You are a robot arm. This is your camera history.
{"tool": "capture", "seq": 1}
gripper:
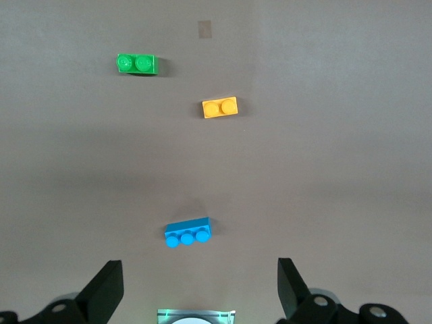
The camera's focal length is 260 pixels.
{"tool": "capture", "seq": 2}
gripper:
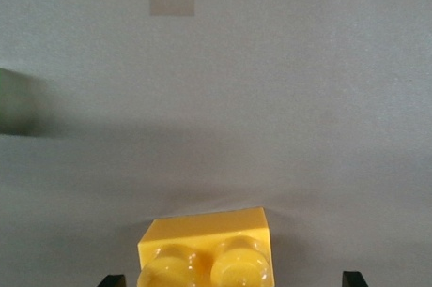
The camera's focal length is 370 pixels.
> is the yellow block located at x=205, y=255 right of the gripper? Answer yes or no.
No.
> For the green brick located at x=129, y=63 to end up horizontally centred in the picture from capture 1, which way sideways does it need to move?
right
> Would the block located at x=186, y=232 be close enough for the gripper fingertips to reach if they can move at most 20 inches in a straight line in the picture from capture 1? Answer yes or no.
Yes.
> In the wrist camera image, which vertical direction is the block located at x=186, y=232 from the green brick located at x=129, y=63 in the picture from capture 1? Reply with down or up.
down
